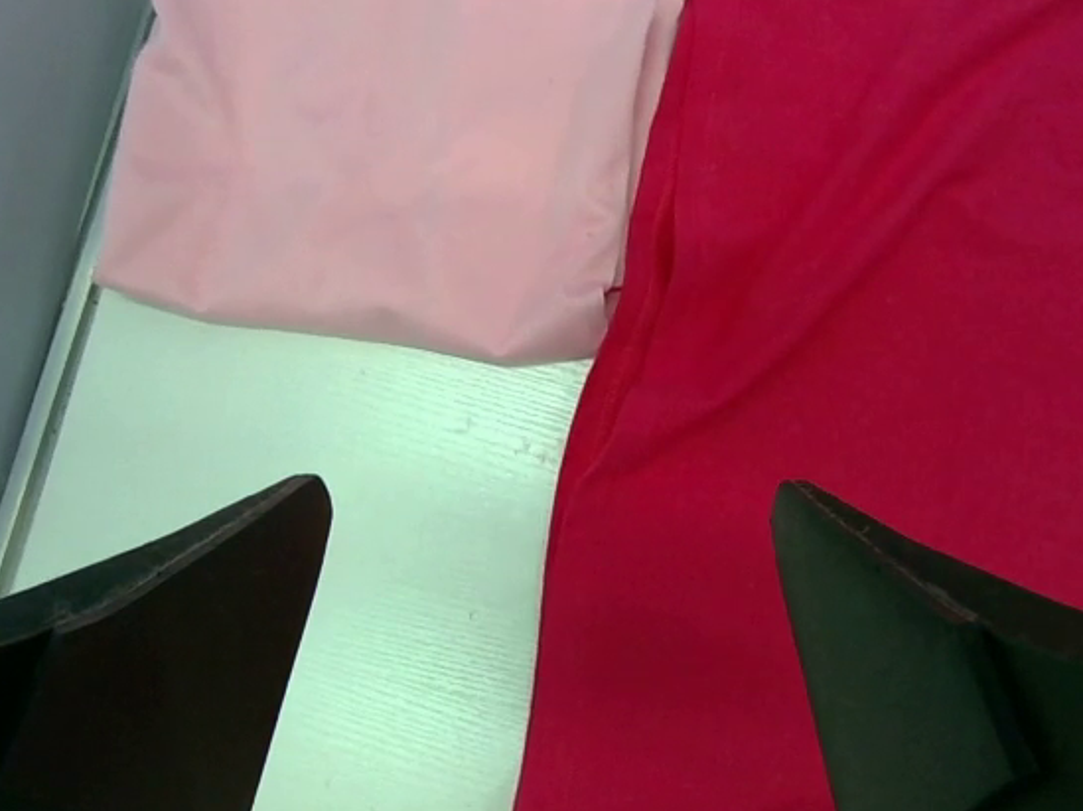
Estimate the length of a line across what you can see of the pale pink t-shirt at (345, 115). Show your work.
Real size ≈ 23.9 cm
Edge pixels: (130, 88), (633, 153)
Apparent size = √((633 - 130)² + (153 - 88)²) = 507 px
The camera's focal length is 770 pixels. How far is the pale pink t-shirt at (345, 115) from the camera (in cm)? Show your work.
Depth = focal length · real size / apparent size = 770 · 23.9 / 507 = 36.3 cm
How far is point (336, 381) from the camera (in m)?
0.380
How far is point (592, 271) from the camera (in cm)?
34.9
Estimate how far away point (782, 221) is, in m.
0.368
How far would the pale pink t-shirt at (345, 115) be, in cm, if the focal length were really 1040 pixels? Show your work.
Depth = focal length · real size / apparent size = 1040 · 23.9 / 507 = 49.0 cm
